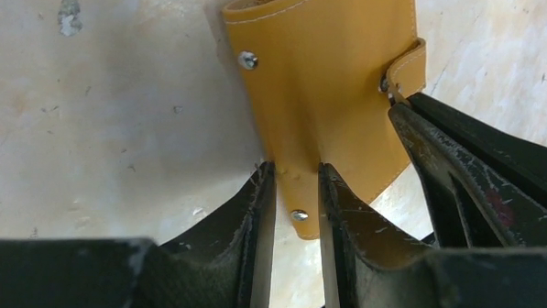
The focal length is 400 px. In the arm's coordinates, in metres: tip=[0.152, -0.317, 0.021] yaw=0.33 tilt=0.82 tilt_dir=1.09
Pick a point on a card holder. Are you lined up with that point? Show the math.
Card holder: pixel (328, 58)
Where the gripper would land if lowered vertically: (293, 171)
Gap right in the image ≈ 0.010 m
Gap up in the image ≈ 0.043 m
Image right, in the arm's axes = (cos(yaw), sin(yaw)) = (cos(0.33), sin(0.33)) = (0.946, 0.324)
Image up, in the arm's axes = (-sin(yaw), cos(yaw)) = (-0.324, 0.946)
Move = gap right × image right + gap up × image up = 0.010 × (0.946, 0.324) + 0.043 × (-0.324, 0.946) = (-0.004, 0.044) m
New position = tip + move = (0.152, -0.317) + (-0.004, 0.044) = (0.148, -0.273) m
Distance to move = √((-0.004)² + 0.044²) = 0.044 m
Lined up (within 0.02 m)? 0.044 ≥ 0.02, so no
